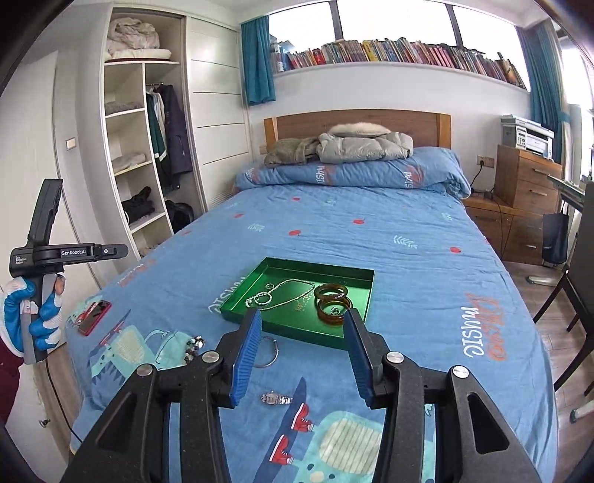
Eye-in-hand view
Query: Which has the larger depth value, the green tray seen at <238, 297> or the watch seen at <277, 398>?
Result: green tray
Query: Need depth of the surface at <171, 169> from the camera. Give it in centimetres. Just the number.
Result: 134.2
Query: Say the depth of the surface at <159, 119>. Give it in centimetres. Just the number.
Result: 118.0
Query: Going by depth from the camera, is the surface at <330, 76> the nearer one relative to the surface at <223, 423>? Answer yes or no.
Result: No
Query: Need depth of the surface at <351, 256> from the camera. Give it in centimetres. Just the number.
Result: 66.4
Query: I want to know how far the surface at <221, 108> is from the camera. Give it in centimetres. Just the number.
Result: 156.1
